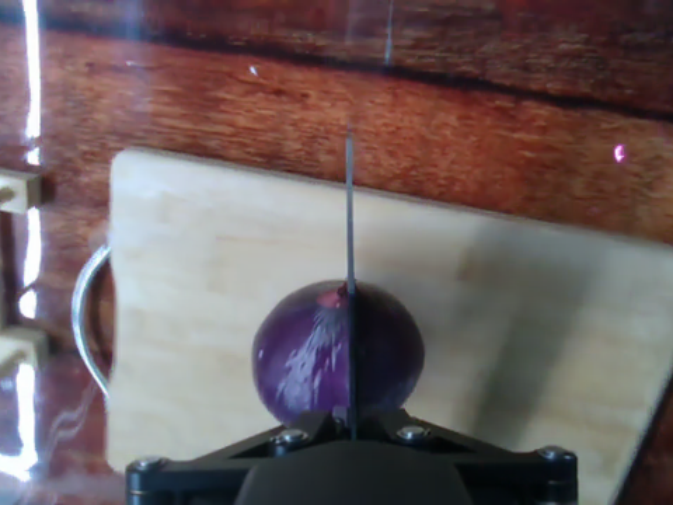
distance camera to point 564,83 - 32.2 cm
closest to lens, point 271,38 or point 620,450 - Point 271,38
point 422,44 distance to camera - 32.4 cm
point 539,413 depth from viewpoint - 38.4 cm
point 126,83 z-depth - 35.5 cm
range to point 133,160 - 35.4 cm
